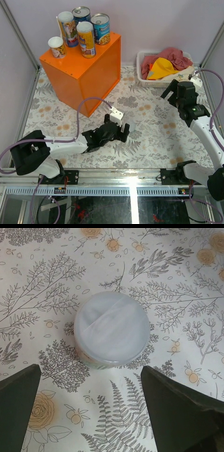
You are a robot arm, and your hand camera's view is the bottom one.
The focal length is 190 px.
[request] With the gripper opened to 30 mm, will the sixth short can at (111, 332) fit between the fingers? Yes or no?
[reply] no
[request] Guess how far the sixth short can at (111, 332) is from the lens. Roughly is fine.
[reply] 161 mm
